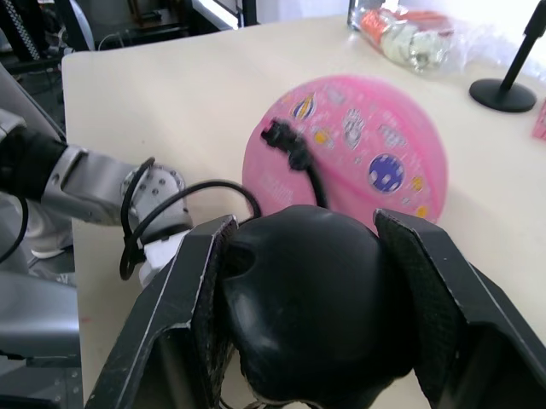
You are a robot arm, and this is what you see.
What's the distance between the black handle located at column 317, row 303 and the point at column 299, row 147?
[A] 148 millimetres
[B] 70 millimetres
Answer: A
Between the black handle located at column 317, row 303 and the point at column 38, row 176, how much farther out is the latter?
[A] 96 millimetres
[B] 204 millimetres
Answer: B
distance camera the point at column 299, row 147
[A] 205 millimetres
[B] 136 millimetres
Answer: A
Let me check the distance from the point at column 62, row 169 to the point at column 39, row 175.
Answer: 18 millimetres
